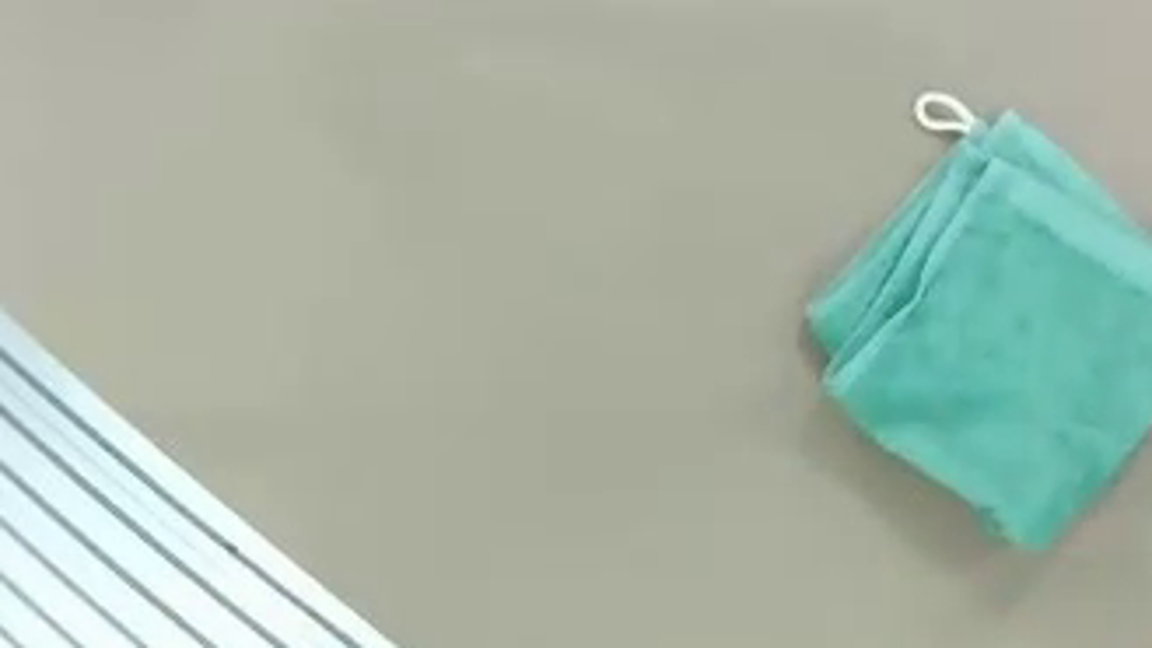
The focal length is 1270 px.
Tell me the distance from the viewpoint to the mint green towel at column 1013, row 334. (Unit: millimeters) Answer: Around 641 millimeters.
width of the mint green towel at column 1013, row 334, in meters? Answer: Around 0.175 meters.
